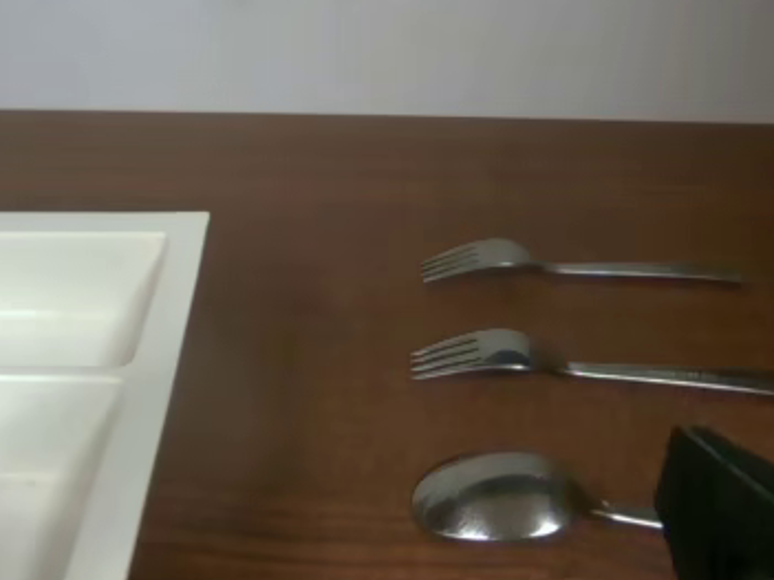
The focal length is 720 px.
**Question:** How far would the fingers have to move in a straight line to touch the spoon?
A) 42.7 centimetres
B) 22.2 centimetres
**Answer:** B) 22.2 centimetres

